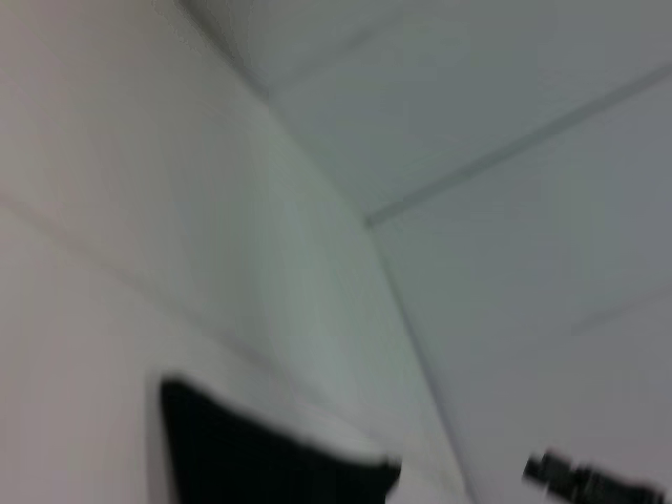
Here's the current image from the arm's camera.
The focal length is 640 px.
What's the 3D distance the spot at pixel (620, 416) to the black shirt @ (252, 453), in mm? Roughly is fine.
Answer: 640 millimetres.
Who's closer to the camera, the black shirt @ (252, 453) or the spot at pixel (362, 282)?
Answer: The black shirt @ (252, 453).
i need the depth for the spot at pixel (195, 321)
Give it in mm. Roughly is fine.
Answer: 466 millimetres.
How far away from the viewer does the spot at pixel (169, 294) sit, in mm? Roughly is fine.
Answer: 450 millimetres.
